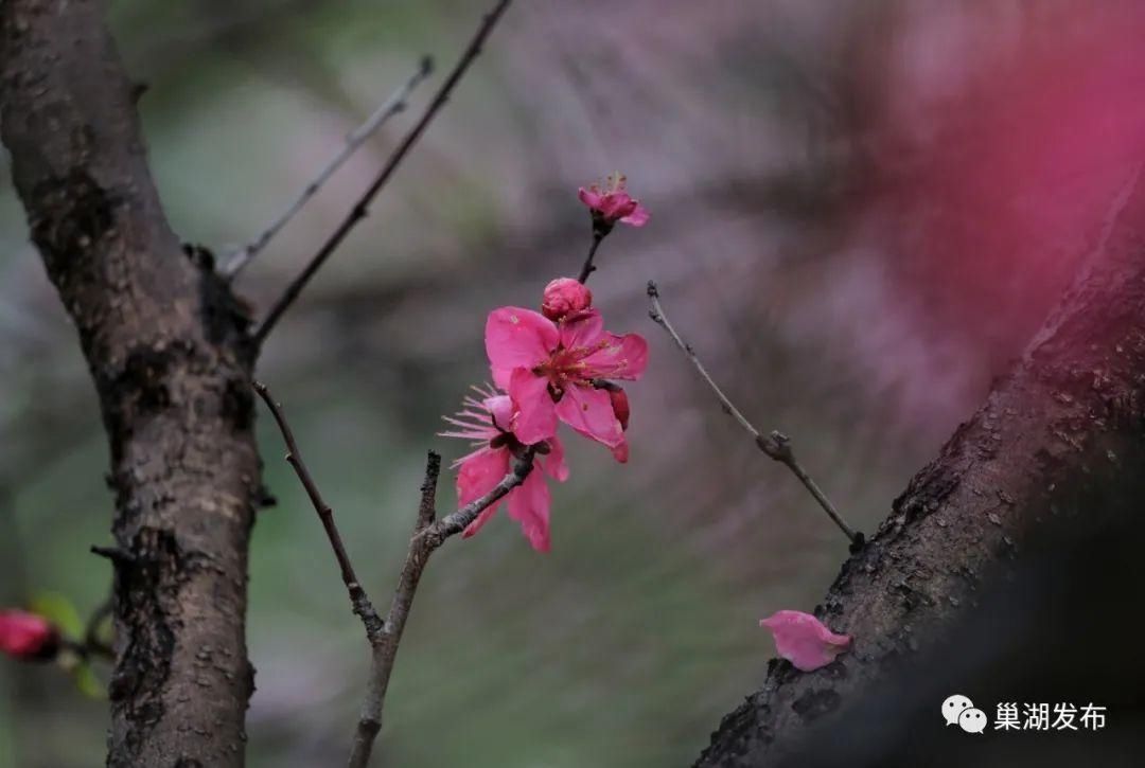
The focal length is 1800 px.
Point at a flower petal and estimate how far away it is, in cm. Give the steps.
Location: (481, 482)
Edge pixels: (465, 537), (490, 449)
Span in the image = √((490 - 465)² + (537 - 449)²) = 91 px
Real span ≈ 1.9 cm
Distance = focal length × real span / span in the image = 1800 × 1.9 / 91 = 37.6 cm
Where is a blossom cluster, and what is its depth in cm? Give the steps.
Location: (547, 387)
Edge pixels: (472, 535), (623, 178)
Span in the image = √((623 - 472)² + (535 - 178)²) = 388 px
Real span ≈ 7.7 cm
Distance = focal length × real span / span in the image = 1800 × 7.7 / 388 = 35.7 cm
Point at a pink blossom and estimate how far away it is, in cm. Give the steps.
Location: (499, 464)
Edge pixels: (468, 397), (547, 551)
Span in the image = √((547 - 468)² + (551 - 397)²) = 173 px
Real span ≈ 3.6 cm
Distance = focal length × real span / span in the image = 1800 × 3.6 / 173 = 37.5 cm
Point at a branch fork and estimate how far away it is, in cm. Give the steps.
Location: (762, 443)
Edge pixels: (648, 281), (861, 549)
Span in the image = √((861 - 648)² + (549 - 281)²) = 342 px
Real span ≈ 6.6 cm
Distance = focal length × real span / span in the image = 1800 × 6.6 / 342 = 34.7 cm
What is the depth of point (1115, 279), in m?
0.34
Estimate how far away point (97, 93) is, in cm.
45.9
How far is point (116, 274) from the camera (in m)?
0.44
